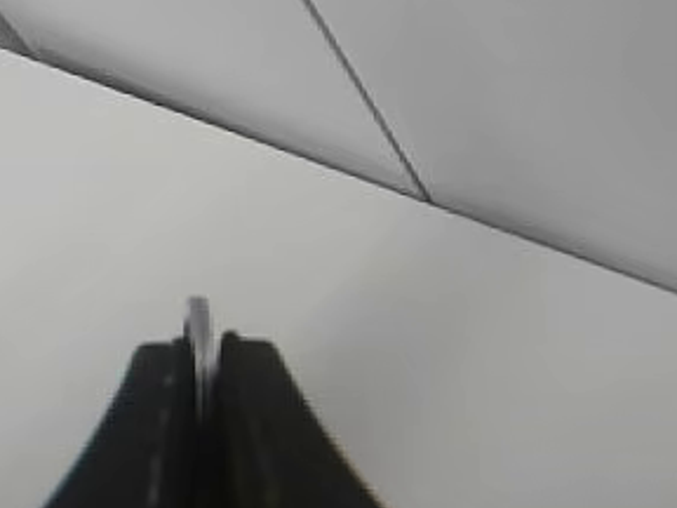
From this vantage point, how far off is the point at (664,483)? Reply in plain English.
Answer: In this image, the depth of the point at (664,483) is roughly 32.8 cm.
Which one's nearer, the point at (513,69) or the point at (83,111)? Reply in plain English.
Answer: The point at (513,69) and the point at (83,111) differ in depth, and the closer of them is the point at (513,69).
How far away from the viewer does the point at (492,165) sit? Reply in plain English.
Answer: Measured from the camera, the point at (492,165) is 39.6 cm away.
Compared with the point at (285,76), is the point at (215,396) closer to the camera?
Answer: Yes.
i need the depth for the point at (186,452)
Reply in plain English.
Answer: The distance between the lens and the point at (186,452) is 9.4 cm.
